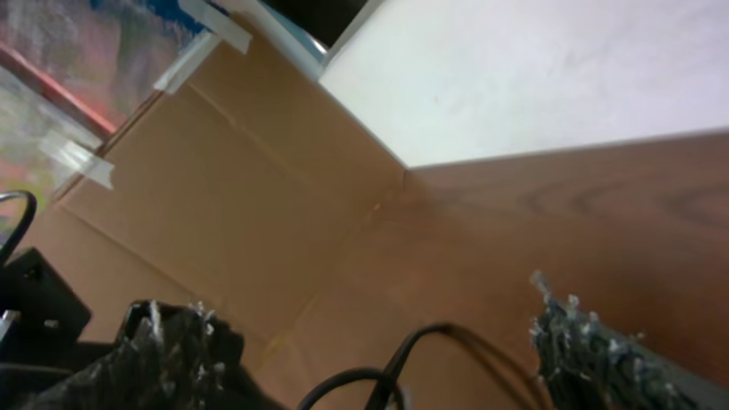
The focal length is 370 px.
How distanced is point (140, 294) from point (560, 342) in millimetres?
964

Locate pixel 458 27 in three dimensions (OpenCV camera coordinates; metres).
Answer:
(0.138, -0.247, 0.520)

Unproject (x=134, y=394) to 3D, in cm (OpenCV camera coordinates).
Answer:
(-4.3, 3.6, 6.9)

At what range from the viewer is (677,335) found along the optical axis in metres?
0.31

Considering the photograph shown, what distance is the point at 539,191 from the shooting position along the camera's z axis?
1.846ft

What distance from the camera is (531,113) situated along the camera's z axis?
1.852 feet

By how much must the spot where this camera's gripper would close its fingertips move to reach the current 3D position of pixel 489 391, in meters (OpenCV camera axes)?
(0.142, 0.173, 0.311)

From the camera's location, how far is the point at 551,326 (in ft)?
0.30

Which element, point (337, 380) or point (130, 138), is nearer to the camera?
point (337, 380)

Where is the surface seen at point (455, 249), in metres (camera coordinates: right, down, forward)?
(0.160, 0.080, 0.629)

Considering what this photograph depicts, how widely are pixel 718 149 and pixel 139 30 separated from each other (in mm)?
1052

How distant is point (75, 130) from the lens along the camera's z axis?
803mm

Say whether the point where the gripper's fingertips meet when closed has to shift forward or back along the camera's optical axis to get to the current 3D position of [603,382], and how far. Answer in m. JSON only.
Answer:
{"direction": "back", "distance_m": 0.025}

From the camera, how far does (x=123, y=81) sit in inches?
32.74

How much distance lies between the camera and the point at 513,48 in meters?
0.49

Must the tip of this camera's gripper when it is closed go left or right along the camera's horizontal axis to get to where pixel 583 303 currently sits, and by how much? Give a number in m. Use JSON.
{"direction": "right", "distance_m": 0.237}

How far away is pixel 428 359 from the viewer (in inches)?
19.95

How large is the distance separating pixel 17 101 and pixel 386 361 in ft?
2.99

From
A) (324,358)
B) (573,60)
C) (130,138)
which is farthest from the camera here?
(130,138)

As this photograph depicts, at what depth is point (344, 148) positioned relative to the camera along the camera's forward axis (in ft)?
3.30

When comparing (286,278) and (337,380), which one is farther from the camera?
(286,278)

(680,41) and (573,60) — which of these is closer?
(680,41)

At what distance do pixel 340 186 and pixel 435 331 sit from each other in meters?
0.55

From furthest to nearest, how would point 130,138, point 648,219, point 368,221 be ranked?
1. point 368,221
2. point 130,138
3. point 648,219

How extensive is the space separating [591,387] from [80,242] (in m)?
0.99

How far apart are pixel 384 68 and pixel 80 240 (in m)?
0.76

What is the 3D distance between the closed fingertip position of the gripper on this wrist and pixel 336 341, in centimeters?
67.6
